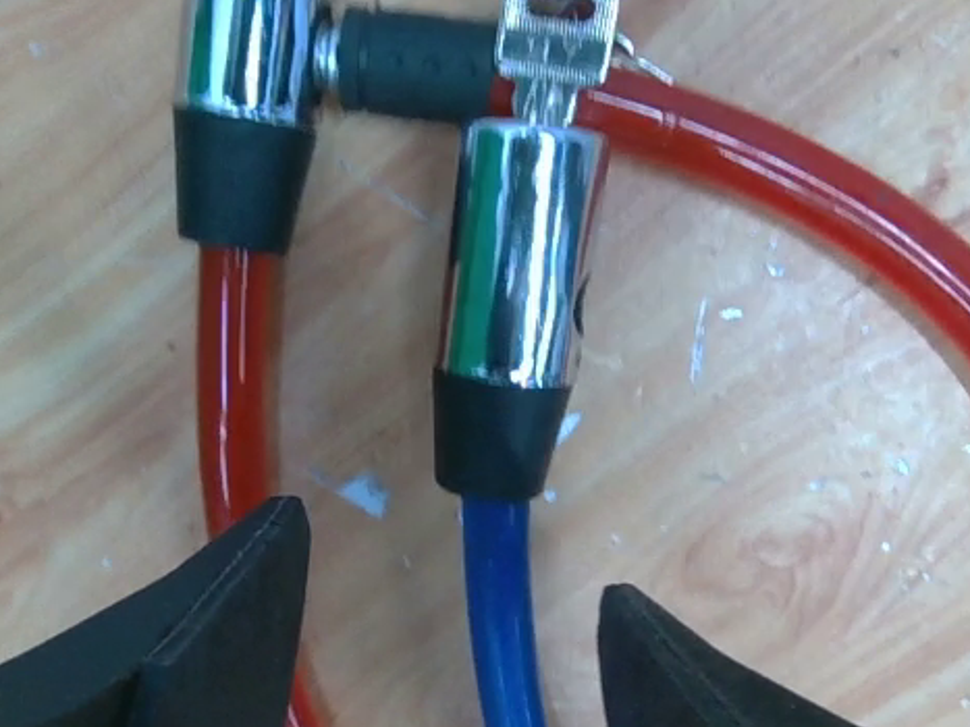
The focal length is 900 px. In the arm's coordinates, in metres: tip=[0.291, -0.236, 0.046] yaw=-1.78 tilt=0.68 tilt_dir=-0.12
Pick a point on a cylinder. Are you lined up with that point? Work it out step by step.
Cylinder: at (528, 165)
Spot straight below the gripper: (453, 545)
Gap right in the image ≈ 0.012 m
Gap up in the image ≈ 0.069 m
Image right, in the arm's axes = (cos(yaw), sin(yaw)) = (cos(-1.78), sin(-1.78)) = (-0.208, -0.978)
Image up, in the arm's axes = (-sin(yaw), cos(yaw)) = (0.978, -0.208)
Move = gap right × image right + gap up × image up = 0.012 × (-0.208, -0.978) + 0.069 × (0.978, -0.208) = (0.065, -0.026) m
New position = tip + move = (0.291, -0.236) + (0.065, -0.026) = (0.356, -0.262) m
Length of the move = √(0.065² + (-0.026)²) = 0.070 m
Lined up (within 0.02 m)? 0.070 ≥ 0.02, so no
